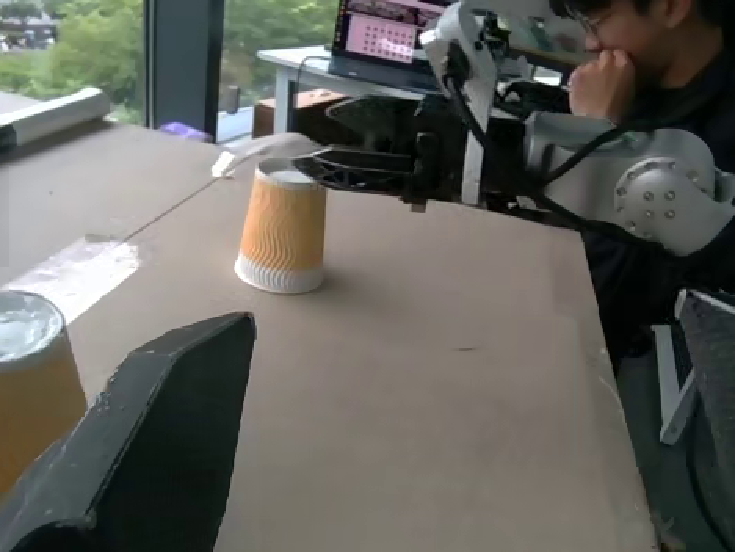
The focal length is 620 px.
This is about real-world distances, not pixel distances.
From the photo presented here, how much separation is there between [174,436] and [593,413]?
0.352 metres

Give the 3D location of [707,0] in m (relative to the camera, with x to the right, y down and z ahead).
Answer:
(0.438, -0.356, 0.771)

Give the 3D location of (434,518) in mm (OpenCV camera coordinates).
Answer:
(33, 118, 296)

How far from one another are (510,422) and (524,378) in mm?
47

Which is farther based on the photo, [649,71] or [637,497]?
[649,71]

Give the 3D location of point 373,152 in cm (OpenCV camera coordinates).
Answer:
(0.4, -7.0, 35.5)

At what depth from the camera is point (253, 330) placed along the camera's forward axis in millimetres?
104

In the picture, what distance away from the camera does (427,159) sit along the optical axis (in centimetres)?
34.0

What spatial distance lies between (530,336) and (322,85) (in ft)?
3.841

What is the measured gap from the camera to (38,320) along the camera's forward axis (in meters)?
0.252

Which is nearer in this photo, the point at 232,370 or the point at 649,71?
the point at 232,370

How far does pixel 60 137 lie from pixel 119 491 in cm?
70.4

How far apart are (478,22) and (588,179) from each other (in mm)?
101

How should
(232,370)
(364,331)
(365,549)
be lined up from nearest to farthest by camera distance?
(232,370), (365,549), (364,331)

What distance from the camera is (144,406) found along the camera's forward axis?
6.8 centimetres

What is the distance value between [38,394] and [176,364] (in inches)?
7.65

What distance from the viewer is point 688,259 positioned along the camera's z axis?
341 millimetres

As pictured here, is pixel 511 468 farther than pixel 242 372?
Yes

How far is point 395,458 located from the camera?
32.8cm

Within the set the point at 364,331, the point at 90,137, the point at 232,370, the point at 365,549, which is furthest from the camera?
the point at 90,137

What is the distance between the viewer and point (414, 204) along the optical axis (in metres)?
0.368

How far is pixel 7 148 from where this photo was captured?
0.610m

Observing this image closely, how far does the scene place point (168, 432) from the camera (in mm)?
71
